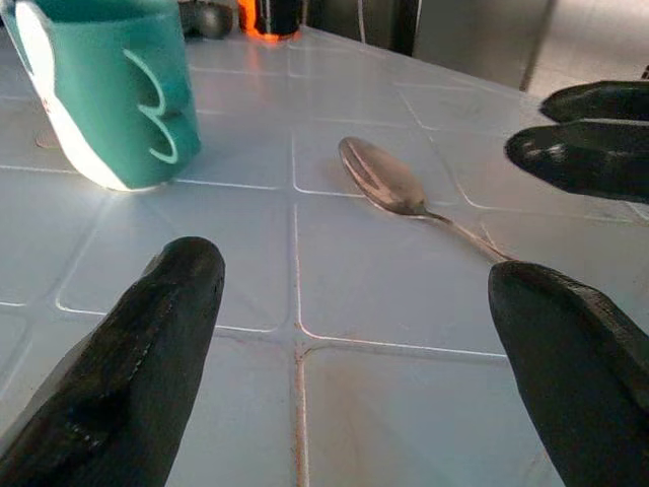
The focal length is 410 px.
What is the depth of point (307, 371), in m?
0.16
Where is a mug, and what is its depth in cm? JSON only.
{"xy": [113, 92], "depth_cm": 19.3}
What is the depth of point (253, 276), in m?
0.20
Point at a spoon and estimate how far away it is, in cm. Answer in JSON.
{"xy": [395, 188], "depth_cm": 23.6}
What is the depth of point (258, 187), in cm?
25.5
